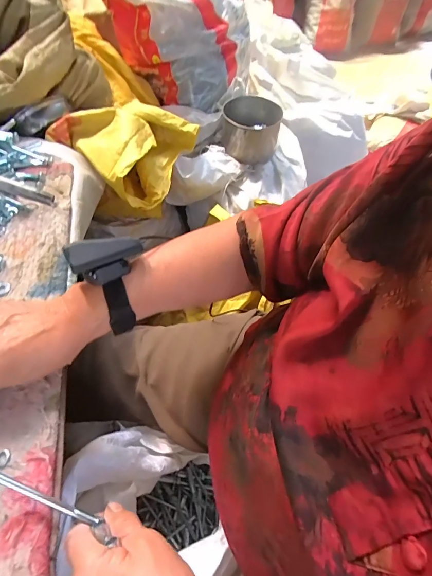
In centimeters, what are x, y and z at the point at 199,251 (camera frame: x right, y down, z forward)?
(-1.7, -3.8, 33.8)

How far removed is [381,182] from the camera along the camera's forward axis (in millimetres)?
210

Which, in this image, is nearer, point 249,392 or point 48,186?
point 249,392

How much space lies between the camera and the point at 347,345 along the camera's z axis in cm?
22.6

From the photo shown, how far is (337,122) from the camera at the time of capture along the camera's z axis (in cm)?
99.6

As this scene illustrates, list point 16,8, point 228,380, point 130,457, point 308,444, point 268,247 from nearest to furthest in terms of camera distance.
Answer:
point 308,444, point 268,247, point 228,380, point 130,457, point 16,8

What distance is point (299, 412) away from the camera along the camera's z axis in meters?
0.231

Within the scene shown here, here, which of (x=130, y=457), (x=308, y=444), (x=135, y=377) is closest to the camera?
(x=308, y=444)

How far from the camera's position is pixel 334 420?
213 millimetres

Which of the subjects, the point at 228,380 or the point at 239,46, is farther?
the point at 239,46

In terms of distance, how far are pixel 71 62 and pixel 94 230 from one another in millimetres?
305

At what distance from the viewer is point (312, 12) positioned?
2.128 m

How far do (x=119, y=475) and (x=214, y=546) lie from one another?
0.504 feet

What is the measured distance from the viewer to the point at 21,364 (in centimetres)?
29.4

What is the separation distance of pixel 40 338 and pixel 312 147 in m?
0.927

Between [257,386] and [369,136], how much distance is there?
1.506 m

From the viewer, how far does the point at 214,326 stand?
522 millimetres

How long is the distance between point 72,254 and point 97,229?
0.418m

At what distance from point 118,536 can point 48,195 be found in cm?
40.9

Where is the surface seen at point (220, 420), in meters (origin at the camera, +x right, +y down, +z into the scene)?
(0.005, 0.146, 0.364)

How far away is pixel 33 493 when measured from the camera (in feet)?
0.863

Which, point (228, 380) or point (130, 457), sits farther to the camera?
point (130, 457)

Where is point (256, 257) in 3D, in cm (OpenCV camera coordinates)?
(4.0, -3.0, 32.7)
